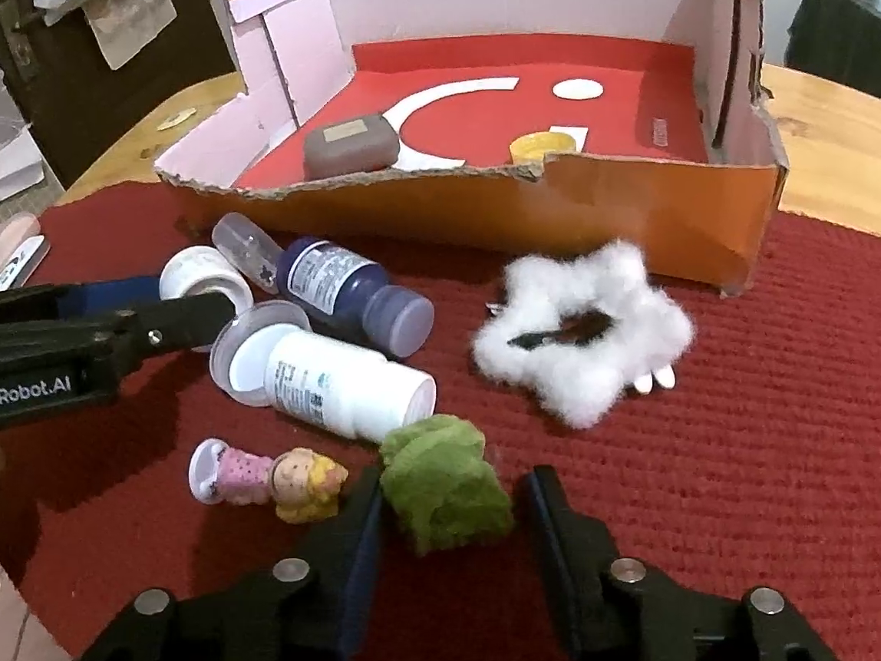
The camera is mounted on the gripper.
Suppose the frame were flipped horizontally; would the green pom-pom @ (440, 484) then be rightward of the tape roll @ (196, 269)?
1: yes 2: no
2
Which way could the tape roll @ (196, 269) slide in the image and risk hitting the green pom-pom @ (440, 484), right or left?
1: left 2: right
2
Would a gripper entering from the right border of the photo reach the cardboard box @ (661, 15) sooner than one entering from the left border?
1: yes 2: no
1
